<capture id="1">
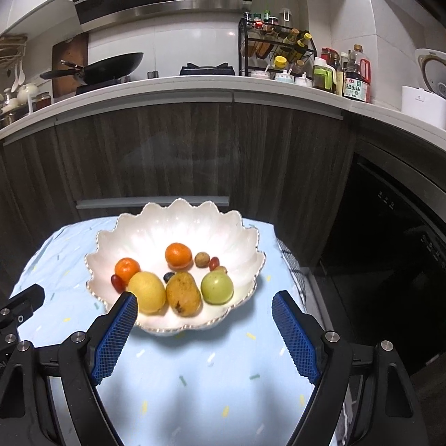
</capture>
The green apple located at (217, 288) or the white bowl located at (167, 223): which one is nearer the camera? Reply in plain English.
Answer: the green apple
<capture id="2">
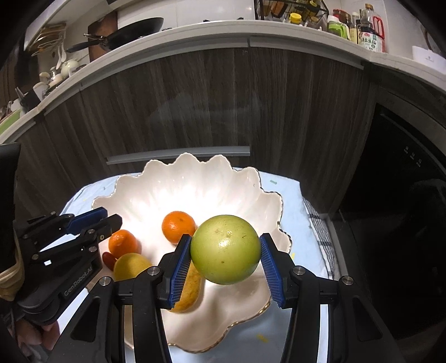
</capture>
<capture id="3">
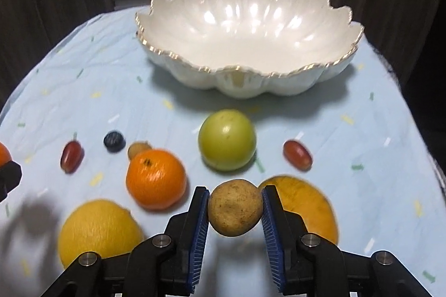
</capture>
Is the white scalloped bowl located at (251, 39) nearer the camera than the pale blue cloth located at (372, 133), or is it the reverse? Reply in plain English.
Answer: I'd say the pale blue cloth.
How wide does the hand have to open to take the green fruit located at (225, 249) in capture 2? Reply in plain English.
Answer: Around 4.4 centimetres across.
